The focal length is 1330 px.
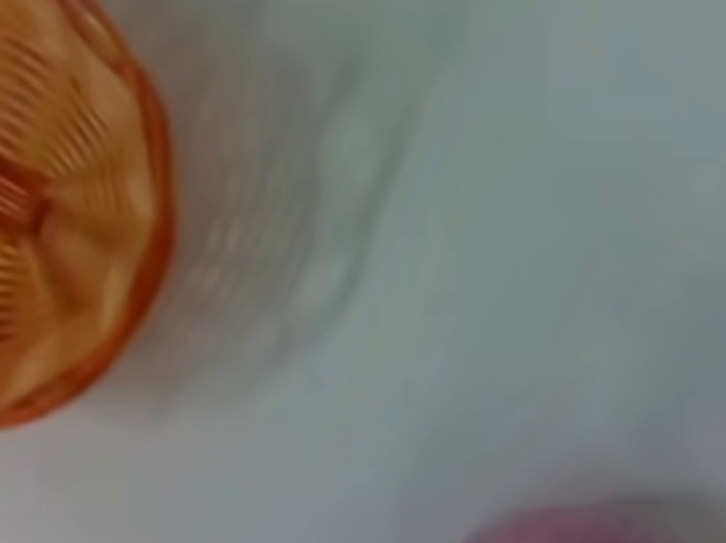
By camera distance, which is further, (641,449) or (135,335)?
(135,335)

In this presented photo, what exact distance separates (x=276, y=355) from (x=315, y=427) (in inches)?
0.78

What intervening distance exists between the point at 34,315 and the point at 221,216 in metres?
0.052

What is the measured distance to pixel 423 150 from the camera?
0.312m

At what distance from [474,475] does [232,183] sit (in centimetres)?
9.3

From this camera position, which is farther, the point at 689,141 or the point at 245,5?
the point at 245,5

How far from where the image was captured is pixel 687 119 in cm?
29.1

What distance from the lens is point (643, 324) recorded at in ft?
0.953

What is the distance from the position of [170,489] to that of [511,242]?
10.2cm

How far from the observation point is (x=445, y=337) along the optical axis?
12.05 inches

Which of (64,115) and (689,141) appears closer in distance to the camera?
(689,141)

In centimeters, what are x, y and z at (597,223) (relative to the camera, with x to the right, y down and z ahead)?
(5.2, -1.1, 29.6)

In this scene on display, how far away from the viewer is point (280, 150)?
0.325 metres

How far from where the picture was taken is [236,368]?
323 mm

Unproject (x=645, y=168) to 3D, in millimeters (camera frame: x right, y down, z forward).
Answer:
(62, -23, 294)

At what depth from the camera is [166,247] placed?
323mm

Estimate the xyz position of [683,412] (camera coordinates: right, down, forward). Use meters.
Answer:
(0.068, 0.030, 0.286)

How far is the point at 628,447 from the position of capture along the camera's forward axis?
28.9 cm

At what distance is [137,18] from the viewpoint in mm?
343

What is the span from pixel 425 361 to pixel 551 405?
0.100ft
